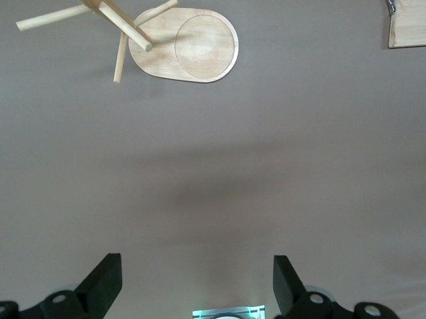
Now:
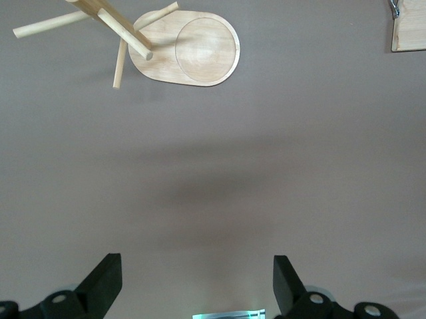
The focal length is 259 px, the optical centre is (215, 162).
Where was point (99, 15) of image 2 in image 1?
[100, 8]
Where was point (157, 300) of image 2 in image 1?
[157, 296]
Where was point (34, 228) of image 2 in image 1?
[36, 224]
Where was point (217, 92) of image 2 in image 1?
[217, 88]
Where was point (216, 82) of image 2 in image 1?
[215, 78]
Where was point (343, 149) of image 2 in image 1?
[341, 145]
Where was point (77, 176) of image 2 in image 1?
[78, 172]
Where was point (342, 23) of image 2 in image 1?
[339, 20]
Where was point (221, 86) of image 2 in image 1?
[220, 83]
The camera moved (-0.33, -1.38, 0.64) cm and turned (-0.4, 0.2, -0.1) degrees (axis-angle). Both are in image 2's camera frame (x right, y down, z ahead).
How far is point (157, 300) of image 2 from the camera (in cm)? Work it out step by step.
In image 1: (157, 296)
Lens distortion: small
Corrected for the turn = (157, 296) rotated by (0.4, -0.2, 0.1) degrees = (156, 294)
Shift in y = 294 - 300 = -6 px, too small to triangulate
Depth ≈ 66.4 cm
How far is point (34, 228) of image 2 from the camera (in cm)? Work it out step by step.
In image 1: (36, 224)
Lens distortion: small
Corrected for the turn = (36, 224) rotated by (0.4, -0.2, 0.1) degrees = (35, 222)
Shift in y = 222 - 228 = -6 px, too small to triangulate
Depth ≈ 59.8 cm
